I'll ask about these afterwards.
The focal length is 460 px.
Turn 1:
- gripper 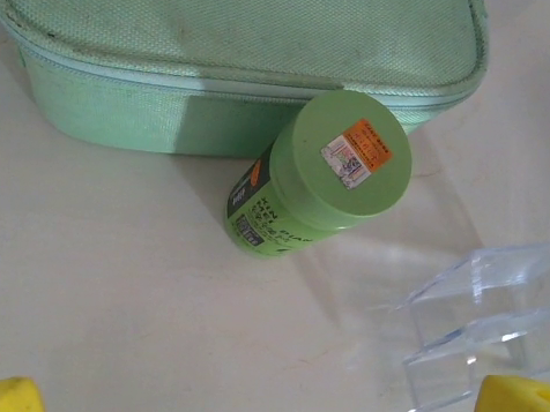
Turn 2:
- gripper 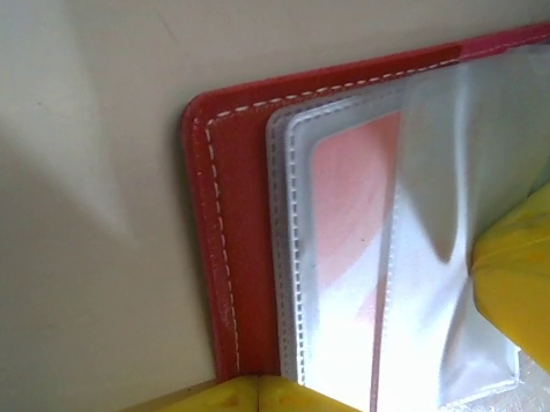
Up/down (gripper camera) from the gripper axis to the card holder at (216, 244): Up.
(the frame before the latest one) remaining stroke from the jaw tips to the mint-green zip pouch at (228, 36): 12.2 cm.
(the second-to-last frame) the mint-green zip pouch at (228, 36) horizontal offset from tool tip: Left by 1.1 cm.
